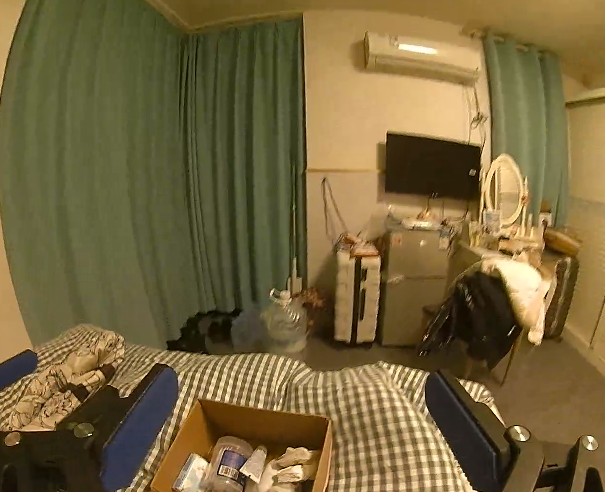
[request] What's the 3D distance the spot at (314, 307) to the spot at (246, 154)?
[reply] 123 centimetres
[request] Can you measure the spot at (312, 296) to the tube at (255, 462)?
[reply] 166 centimetres
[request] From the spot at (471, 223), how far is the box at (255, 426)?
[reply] 199 centimetres
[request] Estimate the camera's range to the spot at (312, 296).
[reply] 200 centimetres
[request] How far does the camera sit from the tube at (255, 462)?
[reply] 35 centimetres
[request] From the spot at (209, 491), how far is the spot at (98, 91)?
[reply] 165 centimetres
